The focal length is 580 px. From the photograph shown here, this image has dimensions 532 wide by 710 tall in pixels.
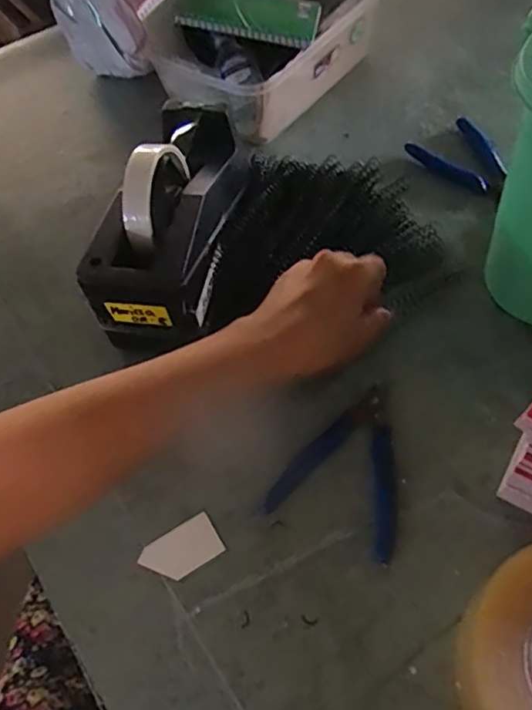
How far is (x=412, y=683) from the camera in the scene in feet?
1.055

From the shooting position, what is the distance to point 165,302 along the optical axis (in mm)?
397

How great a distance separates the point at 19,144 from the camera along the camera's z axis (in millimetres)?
635

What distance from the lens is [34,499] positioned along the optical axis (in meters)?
0.313

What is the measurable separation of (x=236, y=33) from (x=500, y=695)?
1.882ft

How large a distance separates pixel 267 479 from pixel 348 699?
13.6 centimetres

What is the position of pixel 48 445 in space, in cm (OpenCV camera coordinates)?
(-11.7, 4.9, 31.5)

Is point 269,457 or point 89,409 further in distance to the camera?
point 269,457

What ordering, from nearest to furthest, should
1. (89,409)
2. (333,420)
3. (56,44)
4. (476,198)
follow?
(89,409)
(333,420)
(476,198)
(56,44)

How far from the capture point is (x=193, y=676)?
1.105 feet

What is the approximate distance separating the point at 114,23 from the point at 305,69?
213 mm

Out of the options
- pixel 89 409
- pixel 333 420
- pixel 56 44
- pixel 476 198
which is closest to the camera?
pixel 89 409

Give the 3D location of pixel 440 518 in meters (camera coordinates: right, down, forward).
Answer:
(0.113, 0.106, 0.372)

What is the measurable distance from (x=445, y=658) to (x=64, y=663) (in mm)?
321

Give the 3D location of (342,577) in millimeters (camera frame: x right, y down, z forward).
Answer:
(48, 138, 359)

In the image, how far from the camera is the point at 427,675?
32.2 centimetres

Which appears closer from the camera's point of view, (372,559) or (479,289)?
(372,559)

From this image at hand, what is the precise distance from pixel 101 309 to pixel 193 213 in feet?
0.309

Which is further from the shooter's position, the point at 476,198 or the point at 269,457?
the point at 476,198

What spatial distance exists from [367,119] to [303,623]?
48.2 cm

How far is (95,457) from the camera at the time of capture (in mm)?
325

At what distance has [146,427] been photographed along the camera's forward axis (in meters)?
0.334

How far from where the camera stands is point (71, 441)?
1.050 ft
